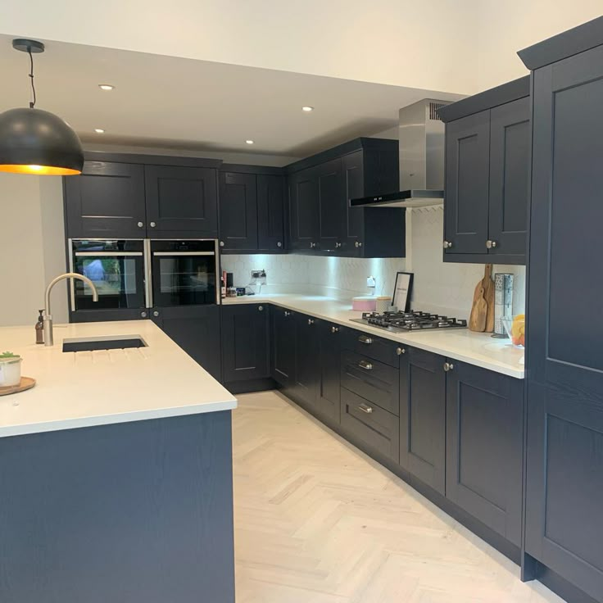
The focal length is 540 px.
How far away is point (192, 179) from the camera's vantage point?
4.83 metres

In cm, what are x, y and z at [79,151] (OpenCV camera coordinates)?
(-92, -62, 223)

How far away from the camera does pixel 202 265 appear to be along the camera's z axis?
4902mm

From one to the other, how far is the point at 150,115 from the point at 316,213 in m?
1.62

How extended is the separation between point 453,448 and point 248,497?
1.19 m

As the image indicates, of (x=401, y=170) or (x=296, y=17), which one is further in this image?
(x=401, y=170)

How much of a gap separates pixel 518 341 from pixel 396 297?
62.8 inches

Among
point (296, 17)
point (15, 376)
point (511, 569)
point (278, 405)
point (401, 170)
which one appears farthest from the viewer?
point (278, 405)

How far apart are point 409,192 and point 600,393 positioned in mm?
1695

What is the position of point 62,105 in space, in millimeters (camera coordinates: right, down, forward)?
(-1578, -1296, 3555)

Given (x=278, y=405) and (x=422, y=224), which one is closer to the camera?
(x=422, y=224)

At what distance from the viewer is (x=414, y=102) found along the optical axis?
345cm

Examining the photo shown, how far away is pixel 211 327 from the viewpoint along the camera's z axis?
4.96 metres

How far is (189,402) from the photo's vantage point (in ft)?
5.91

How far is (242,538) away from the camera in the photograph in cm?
265

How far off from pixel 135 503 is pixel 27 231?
12.3 feet

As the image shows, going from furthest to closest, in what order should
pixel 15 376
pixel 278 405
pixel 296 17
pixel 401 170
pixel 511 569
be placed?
pixel 278 405 > pixel 401 170 > pixel 296 17 > pixel 511 569 > pixel 15 376

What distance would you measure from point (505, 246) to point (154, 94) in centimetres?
226

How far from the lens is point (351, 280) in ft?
16.8

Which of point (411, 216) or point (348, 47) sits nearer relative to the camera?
point (348, 47)

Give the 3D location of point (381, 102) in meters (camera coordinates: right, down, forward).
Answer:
(0.52, -1.29, 3.50)

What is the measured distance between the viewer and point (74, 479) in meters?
1.72

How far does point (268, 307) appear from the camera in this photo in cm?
521
